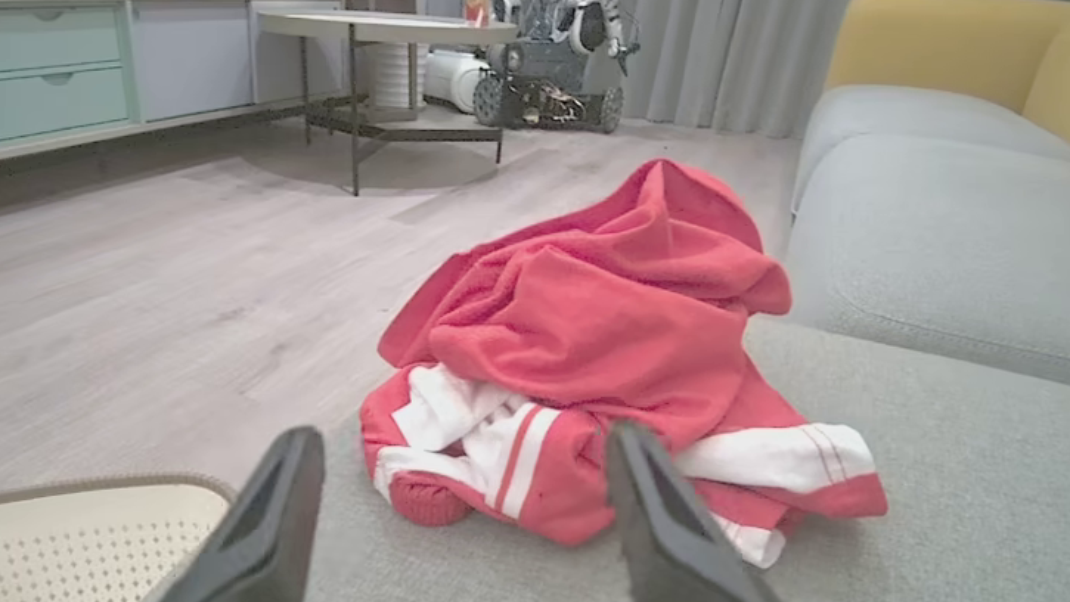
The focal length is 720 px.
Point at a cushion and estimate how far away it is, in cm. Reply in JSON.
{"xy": [986, 254], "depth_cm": 72.7}
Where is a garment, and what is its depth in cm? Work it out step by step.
Position in the image: (567, 332)
Edges: (400, 512), (741, 349)
Size in the image = sqrt((741 - 400)^2 + (512 - 349)^2) = 378 px
True size: about 16.4 cm
Distance from the camera = focal length * true size / size in the image = 720 * 16.4 / 378 = 31.2 cm
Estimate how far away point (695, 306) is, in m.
0.30
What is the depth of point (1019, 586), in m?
0.28
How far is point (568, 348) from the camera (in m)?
0.29
